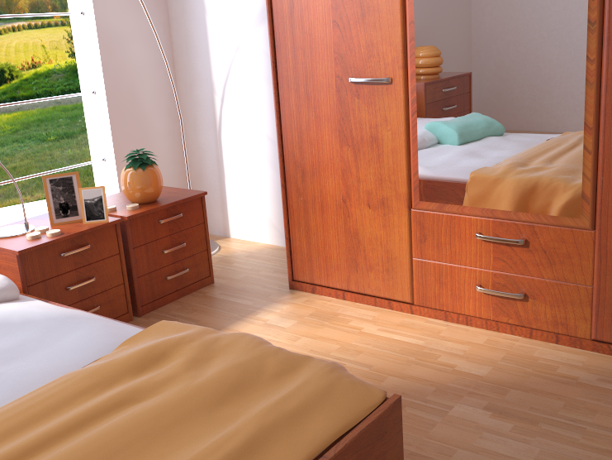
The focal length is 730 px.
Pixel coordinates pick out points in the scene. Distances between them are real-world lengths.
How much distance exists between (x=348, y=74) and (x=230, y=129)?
1.21 m

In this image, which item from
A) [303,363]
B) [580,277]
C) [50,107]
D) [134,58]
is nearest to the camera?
[303,363]

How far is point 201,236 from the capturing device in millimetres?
3263

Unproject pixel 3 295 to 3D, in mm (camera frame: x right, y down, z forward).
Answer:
(-961, 209, 2400)

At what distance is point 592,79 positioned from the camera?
2.20 metres

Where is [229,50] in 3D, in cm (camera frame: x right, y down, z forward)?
(-38, -90, 367)

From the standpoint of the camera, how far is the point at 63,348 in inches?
80.9

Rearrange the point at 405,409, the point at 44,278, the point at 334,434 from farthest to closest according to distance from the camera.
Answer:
1. the point at 44,278
2. the point at 405,409
3. the point at 334,434

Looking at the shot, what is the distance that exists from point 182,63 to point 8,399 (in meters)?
2.48

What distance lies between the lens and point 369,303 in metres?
2.97

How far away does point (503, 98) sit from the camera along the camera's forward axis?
93.9 inches

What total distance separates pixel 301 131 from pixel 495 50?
2.92ft

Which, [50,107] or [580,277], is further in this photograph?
[50,107]

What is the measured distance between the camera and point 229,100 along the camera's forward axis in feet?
12.3

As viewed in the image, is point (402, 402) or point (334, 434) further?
point (402, 402)

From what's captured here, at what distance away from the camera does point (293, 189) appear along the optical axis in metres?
3.05

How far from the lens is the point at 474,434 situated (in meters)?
2.03

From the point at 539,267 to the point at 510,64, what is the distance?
2.28ft

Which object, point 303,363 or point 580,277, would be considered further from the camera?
point 580,277

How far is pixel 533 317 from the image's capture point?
254 centimetres

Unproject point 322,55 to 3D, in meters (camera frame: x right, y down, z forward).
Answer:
(0.06, -0.67, 2.78)

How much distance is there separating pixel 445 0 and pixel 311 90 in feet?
2.18

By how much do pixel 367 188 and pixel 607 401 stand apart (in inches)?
45.7
